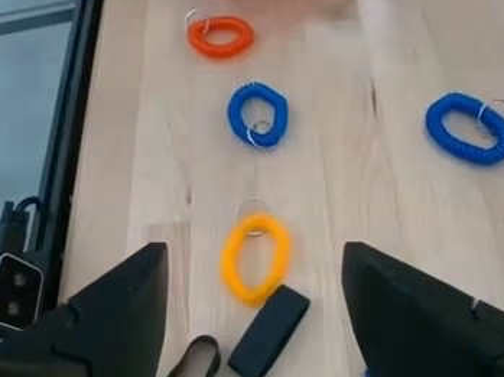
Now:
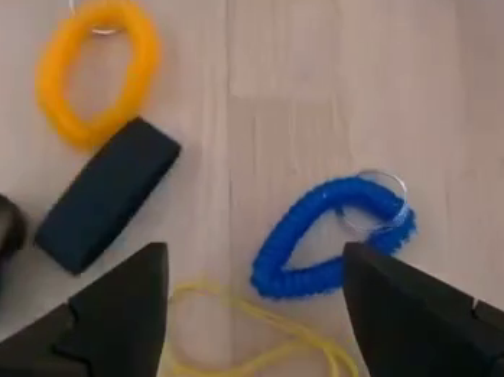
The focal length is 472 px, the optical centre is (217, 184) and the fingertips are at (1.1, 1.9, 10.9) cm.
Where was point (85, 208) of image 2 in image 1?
[258, 342]
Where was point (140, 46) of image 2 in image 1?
[278, 240]
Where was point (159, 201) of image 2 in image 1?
[299, 337]
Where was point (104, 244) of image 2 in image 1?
[269, 365]
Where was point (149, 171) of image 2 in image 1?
[292, 317]
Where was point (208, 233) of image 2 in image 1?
[333, 357]
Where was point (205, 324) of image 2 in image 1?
out of view
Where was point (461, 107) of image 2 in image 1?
[497, 261]
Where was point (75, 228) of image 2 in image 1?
[253, 355]
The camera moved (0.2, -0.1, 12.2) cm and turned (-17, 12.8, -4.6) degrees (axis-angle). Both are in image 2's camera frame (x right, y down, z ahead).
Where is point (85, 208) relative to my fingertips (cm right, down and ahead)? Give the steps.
Match in image 1: (258, 342)
Lens distortion: small
Without the rotation = (258, 342) rotated by (17, -12.8, 4.6) degrees = (145, 195)
Disparity in x = 145 - 85 = 60 px
Pixels from centre = 145 - 217 = -72 px
Depth = (focal length * move right - pixels from centre * move ahead) / disparity = (472 * 0.2 - (-72) * 12.2) / 60 = (94.4 - (-878.4)) / 60 = 972.8 / 60 = 16.2 cm
Right of the camera = (x - centre x) * depth / focal length = (85 - 217) * 16.2 / 472 = -4.5 cm
Down from the camera = (y - centre y) * depth / focal length = (208 - 184) * 16.2 / 472 = 0.8 cm
From the fingertips = (right, down, depth) - fingertips = (-4.5, 0.8, 16.2) - (1.1, 1.9, 10.9) = (-5.6, -1.1, 5.3) cm
Between the fingers? no
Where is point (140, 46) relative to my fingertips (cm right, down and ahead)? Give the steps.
Match in image 1: (278, 240)
Lens distortion: small
Without the rotation = (278, 240) rotated by (17, -12.8, 4.6) degrees = (172, 99)
Disparity in y = 99 - 46 = 53 px
Pixels from centre = 99 - 184 = -85 px
Depth = (focal length * move down - pixels from centre * move ahead) / disparity = (472 * (-0.1) - (-85) * 12.2) / 53 = (-47.2 - (-1037)) / 53 = 989.8 / 53 = 18.7 cm
Right of the camera = (x - centre x) * depth / focal length = (140 - 217) * 18.7 / 472 = -3.1 cm
Down from the camera = (y - centre y) * depth / focal length = (46 - 184) * 18.7 / 472 = -5.5 cm
From the fingertips = (right, down, depth) - fingertips = (-3.1, -5.5, 18.7) - (1.1, 1.9, 10.9) = (-4.2, -7.4, 7.8) cm
Between the fingers? no
